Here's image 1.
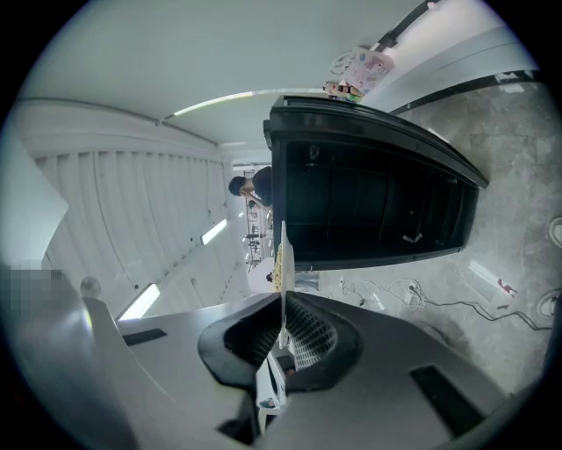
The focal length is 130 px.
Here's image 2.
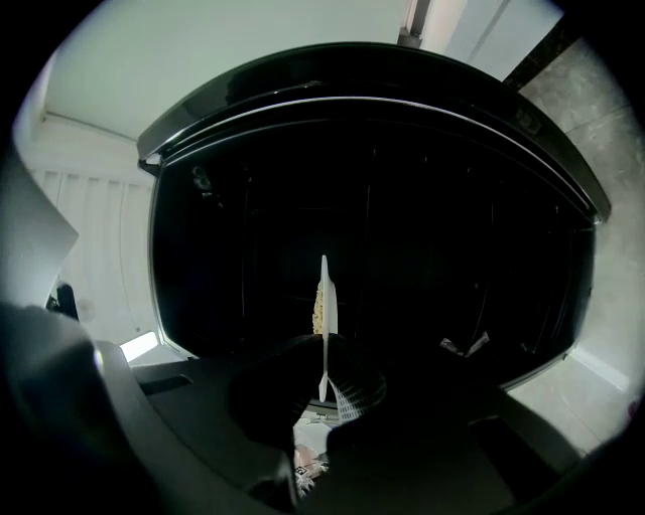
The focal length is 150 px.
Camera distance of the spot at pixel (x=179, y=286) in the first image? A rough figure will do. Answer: approx. 202 centimeters
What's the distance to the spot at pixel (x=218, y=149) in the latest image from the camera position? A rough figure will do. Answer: approx. 15 centimeters
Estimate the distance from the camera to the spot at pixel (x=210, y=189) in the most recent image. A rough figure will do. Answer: approx. 21 centimeters
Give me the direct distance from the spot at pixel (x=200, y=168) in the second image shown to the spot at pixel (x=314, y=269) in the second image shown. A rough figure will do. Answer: approx. 36 centimeters
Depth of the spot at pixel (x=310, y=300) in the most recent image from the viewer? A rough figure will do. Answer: approx. 45 centimeters
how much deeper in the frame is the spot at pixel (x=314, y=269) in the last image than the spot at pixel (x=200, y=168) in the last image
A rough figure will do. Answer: approx. 26 centimeters
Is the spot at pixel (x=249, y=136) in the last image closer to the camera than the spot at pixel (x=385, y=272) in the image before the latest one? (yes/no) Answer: yes
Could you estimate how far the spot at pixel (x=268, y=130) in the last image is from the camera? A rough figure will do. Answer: approx. 13 centimeters
